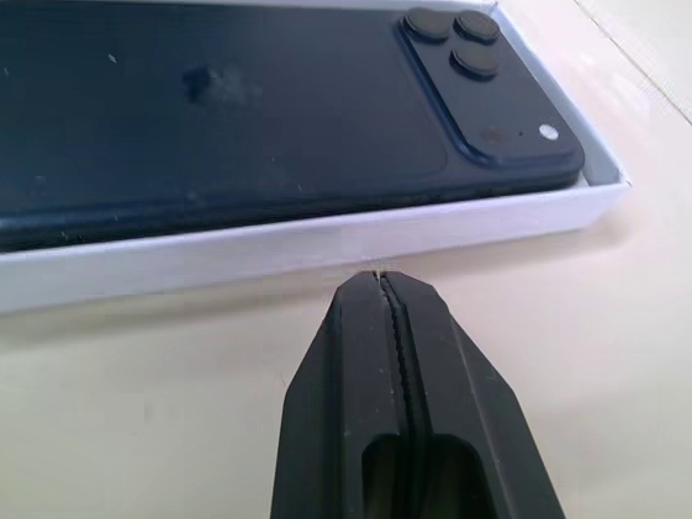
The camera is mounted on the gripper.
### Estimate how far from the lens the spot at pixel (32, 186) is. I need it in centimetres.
roughly 10.5 cm

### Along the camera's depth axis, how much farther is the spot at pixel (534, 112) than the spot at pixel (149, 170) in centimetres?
roughly 4.6 cm

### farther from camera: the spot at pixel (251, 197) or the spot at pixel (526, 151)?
the spot at pixel (526, 151)

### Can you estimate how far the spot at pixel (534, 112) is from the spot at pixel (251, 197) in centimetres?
roughly 10.0 cm

